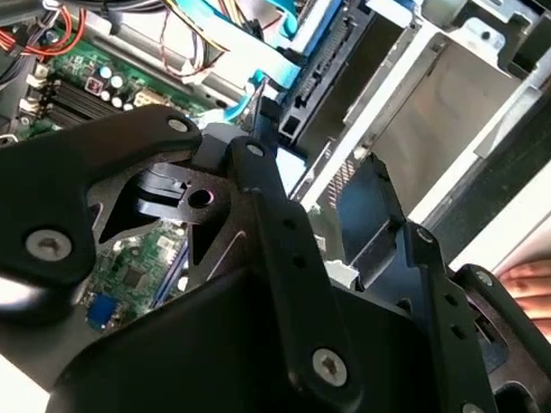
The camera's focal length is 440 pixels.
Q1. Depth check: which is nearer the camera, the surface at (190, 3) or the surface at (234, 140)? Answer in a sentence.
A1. Of the surface at (190, 3) and the surface at (234, 140), the one in front from the camera's view is the surface at (234, 140).

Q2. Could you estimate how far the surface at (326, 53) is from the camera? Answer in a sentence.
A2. The range from the camera to the surface at (326, 53) is 17.1 cm.

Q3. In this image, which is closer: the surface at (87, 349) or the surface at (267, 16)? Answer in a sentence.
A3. From the camera's viewpoint, the closer of the surface at (87, 349) and the surface at (267, 16) is the surface at (87, 349).

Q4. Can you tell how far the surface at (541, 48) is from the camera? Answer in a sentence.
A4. Looking through the camera, the surface at (541, 48) is about 14.8 cm away.

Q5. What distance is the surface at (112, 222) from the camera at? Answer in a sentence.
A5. The photo places the surface at (112, 222) at a depth of 10.0 cm.

